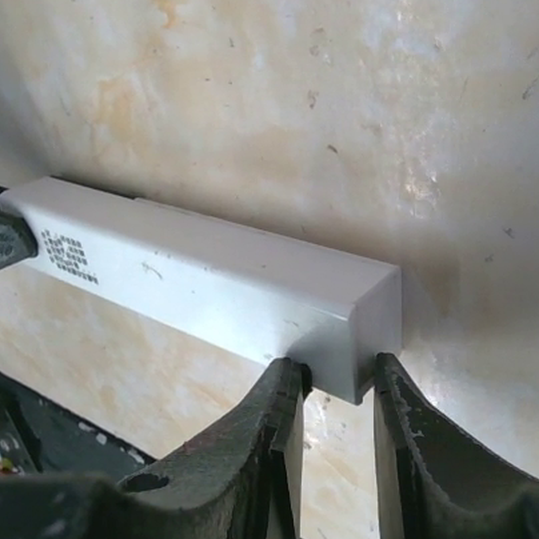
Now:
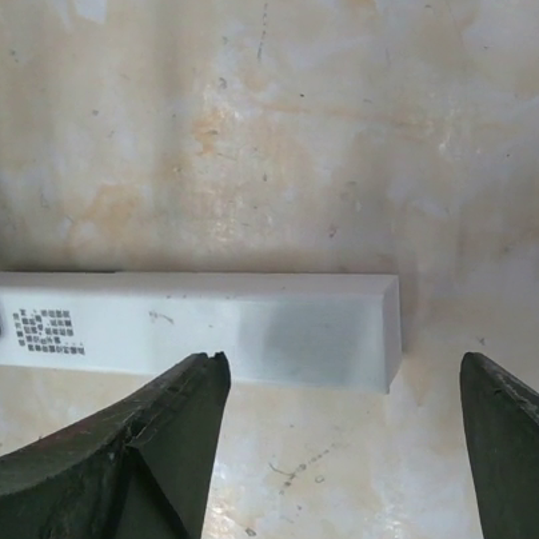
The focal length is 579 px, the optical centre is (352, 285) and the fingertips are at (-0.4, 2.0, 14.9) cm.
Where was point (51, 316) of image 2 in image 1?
[68, 243]
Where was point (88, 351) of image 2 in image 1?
[100, 282]
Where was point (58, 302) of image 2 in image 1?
[72, 231]
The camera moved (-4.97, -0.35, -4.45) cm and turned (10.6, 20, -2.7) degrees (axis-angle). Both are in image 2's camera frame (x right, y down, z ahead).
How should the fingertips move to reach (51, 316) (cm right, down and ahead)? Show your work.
Match in image 1: (68, 243)
Lens distortion: small
With the camera's turn undone = (68, 243) rotated by (-10.6, -20, 2.7) degrees = (-251, 332)
Disparity in x = -251 - 51 = -302 px
Pixels from centre = -251 - 352 = -603 px
Depth = (focal length · move right - pixels from centre · move ahead) / disparity = (579 · (-4.97) - (-603) · (-4.45)) / (-302) = (-2877.63 - 2683.35) / (-302) = -5560.98 / (-302) = 18.4 cm
Right of the camera = (x - centre x) · depth / focal length = (51 - 352) · 18.4 / 579 = -9.6 cm
Down from the camera = (y - centre y) · depth / focal length = (316 - 285) · 18.4 / 579 = 1.0 cm
From the fingertips = (right, down, depth) - fingertips = (-9.6, 1.0, 18.4) - (-0.4, 2.0, 14.9) = (-9.2, -1.0, 3.5) cm
Between the fingers? no
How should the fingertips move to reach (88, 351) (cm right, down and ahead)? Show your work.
Match in image 1: (100, 282)
Lens distortion: small
With the camera's turn undone = (100, 282) rotated by (-10.6, -20, 2.7) degrees = (-208, 384)
Disparity in x = -208 - 88 = -296 px
Pixels from centre = -208 - 352 = -560 px
Depth = (focal length · move right - pixels from centre · move ahead) / disparity = (579 · (-4.97) - (-560) · (-4.45)) / (-296) = (-2877.63 - 2492) / (-296) = -5369.63 / (-296) = 18.1 cm
Right of the camera = (x - centre x) · depth / focal length = (88 - 352) · 18.1 / 579 = -8.3 cm
Down from the camera = (y - centre y) · depth / focal length = (351 - 285) · 18.1 / 579 = 2.1 cm
From the fingertips = (right, down, depth) - fingertips = (-8.3, 2.1, 18.1) - (-0.4, 2.0, 14.9) = (-7.9, 0.1, 3.2) cm
Between the fingers? no
